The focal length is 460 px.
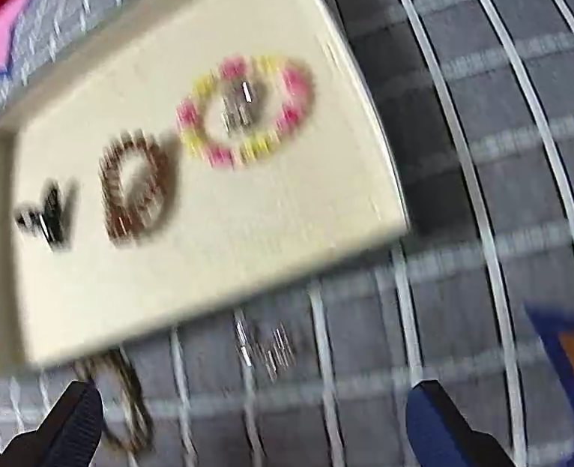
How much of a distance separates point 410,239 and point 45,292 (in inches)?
9.26

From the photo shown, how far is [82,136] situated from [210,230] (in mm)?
140

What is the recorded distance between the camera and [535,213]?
0.17 metres

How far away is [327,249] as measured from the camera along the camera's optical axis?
0.21m

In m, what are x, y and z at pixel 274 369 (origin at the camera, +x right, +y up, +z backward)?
(-0.005, -0.062, -0.205)

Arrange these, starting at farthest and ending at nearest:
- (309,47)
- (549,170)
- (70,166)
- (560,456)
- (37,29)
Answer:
(37,29) → (70,166) → (309,47) → (549,170) → (560,456)

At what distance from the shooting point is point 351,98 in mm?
217

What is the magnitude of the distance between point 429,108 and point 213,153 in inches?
4.43

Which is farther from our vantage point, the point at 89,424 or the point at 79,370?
the point at 79,370

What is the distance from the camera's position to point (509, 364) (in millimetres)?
165

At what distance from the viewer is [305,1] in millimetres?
242

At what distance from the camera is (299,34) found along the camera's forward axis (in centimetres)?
23.8

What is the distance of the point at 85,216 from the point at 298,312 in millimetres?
158

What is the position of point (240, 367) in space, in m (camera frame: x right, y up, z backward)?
(-0.022, -0.064, -0.213)

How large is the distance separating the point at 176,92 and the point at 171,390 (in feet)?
0.56

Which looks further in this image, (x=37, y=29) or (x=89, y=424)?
(x=37, y=29)

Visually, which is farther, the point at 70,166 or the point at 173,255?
the point at 70,166

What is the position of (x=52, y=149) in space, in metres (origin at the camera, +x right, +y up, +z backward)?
(-0.173, 0.065, -0.309)

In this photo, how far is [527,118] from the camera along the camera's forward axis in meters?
0.18

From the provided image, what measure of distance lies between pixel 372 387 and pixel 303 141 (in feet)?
0.39

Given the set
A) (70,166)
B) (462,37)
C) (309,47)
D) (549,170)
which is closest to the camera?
(549,170)

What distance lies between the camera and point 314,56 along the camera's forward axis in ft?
0.76

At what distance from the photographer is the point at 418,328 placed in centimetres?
18.3
